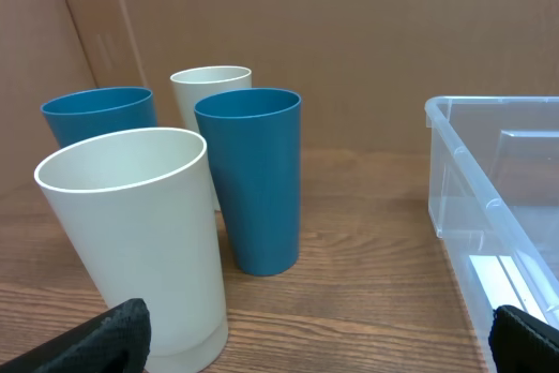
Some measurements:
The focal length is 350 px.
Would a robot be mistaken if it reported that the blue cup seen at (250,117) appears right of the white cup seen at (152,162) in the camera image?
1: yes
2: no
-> 2
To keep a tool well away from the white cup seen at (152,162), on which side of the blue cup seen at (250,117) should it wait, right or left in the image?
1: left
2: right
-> 2
